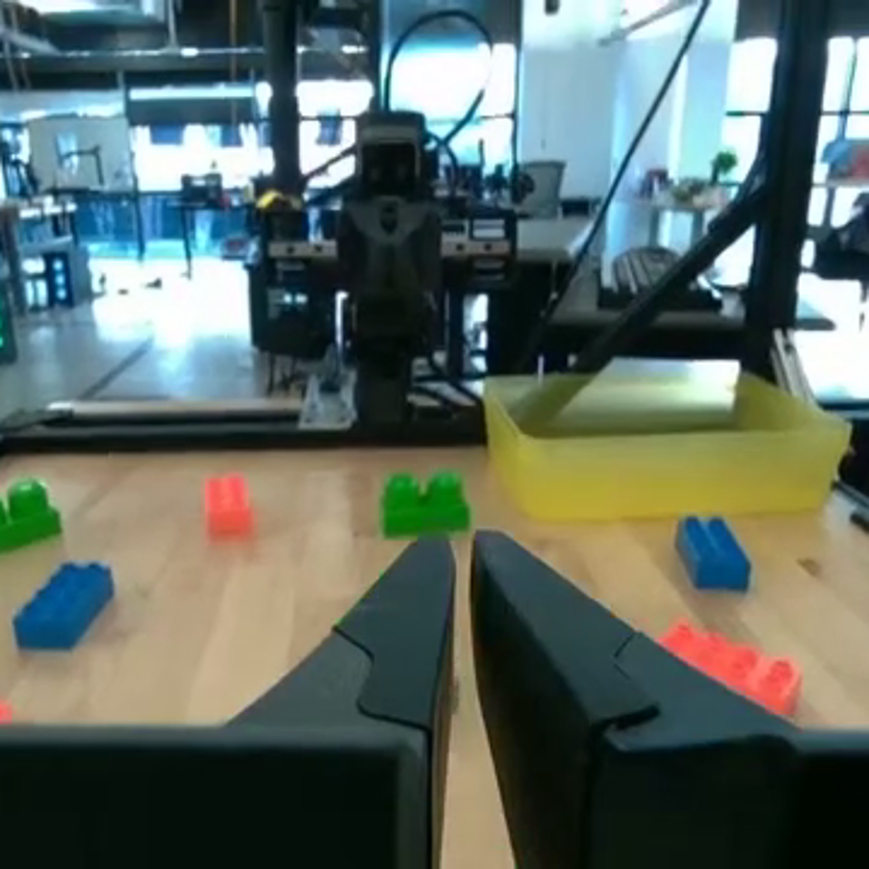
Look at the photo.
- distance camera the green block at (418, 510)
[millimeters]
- around 563 mm
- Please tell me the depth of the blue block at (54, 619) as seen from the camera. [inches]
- around 16.9 in
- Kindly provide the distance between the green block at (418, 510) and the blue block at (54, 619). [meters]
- around 0.250 m
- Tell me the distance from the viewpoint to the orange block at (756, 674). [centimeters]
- around 37.2 cm
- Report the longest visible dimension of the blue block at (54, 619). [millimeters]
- around 65 mm
